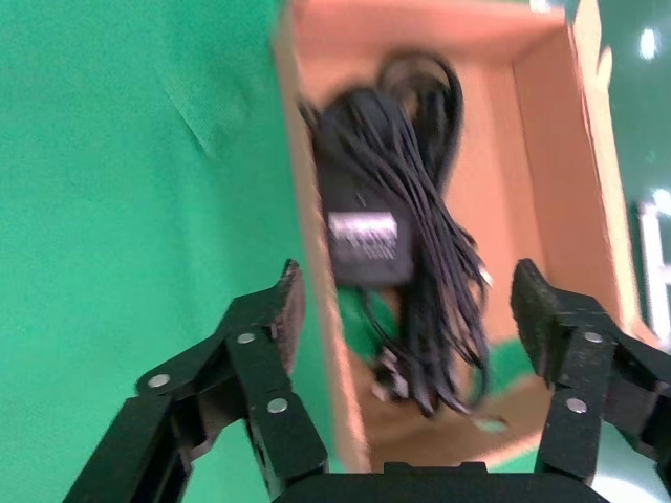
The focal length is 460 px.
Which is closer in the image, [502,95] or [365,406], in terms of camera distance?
[365,406]

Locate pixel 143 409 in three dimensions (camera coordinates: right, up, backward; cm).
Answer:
(-3.8, -3.1, -9.4)

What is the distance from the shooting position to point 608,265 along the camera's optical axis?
0.928 ft

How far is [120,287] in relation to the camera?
0.233 m

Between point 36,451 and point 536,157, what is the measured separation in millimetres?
338

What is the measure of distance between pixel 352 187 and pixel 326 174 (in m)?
0.015

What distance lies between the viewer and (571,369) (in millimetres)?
93

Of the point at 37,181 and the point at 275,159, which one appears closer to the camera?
the point at 37,181

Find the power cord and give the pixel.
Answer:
(424, 241)

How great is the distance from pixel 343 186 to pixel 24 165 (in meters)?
0.150

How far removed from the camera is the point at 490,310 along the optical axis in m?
0.301

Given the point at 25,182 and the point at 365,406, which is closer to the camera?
the point at 25,182

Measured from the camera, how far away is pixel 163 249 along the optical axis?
0.241 meters

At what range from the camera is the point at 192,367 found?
0.347ft

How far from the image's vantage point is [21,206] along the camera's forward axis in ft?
0.735

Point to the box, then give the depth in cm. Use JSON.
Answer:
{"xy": [560, 158], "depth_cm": 30.5}

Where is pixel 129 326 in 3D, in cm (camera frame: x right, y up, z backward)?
(-10.0, -3.7, -23.2)

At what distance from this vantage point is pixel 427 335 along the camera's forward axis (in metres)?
0.254

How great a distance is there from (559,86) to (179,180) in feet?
0.825
